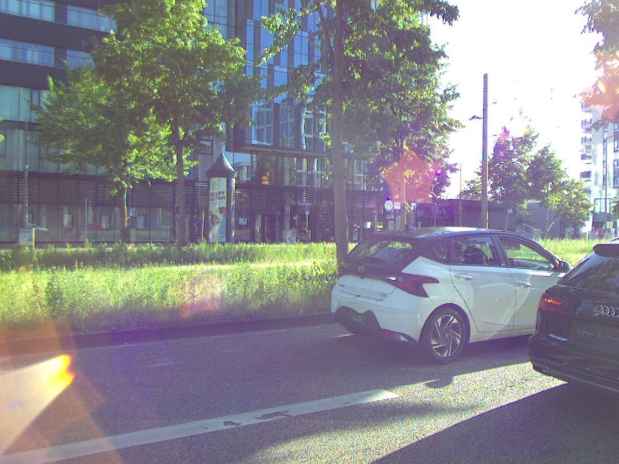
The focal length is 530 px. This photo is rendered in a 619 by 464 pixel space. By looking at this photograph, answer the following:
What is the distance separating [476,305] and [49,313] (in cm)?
504

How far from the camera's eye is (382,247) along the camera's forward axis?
6.65 metres

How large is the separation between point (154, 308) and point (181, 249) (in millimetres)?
11845

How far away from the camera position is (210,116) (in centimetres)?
1903

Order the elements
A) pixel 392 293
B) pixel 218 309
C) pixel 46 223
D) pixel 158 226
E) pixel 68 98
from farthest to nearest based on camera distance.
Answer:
pixel 158 226 → pixel 46 223 → pixel 68 98 → pixel 218 309 → pixel 392 293

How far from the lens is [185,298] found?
7735 millimetres

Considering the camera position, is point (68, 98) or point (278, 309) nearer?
point (278, 309)

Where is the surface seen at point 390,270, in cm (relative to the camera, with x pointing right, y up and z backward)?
(87, -40, -570)

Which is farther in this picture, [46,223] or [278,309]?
[46,223]

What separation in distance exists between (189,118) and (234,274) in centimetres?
1157

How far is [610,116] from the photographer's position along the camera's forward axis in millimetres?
13149

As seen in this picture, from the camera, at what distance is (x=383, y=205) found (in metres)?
53.6

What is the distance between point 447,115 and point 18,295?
19.0m

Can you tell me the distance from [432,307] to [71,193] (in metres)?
40.4

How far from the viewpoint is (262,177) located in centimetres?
5108

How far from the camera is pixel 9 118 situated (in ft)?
127

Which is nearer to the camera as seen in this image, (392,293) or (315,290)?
(392,293)

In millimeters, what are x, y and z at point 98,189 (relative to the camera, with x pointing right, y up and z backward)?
(-16216, 3168, -41785)

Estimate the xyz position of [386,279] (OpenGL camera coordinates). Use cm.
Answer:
(84, -50, -576)

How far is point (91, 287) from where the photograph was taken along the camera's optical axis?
7414 mm

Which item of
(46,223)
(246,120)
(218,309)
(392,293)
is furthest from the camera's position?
(46,223)

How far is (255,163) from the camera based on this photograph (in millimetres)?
58205

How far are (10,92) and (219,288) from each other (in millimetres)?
38123
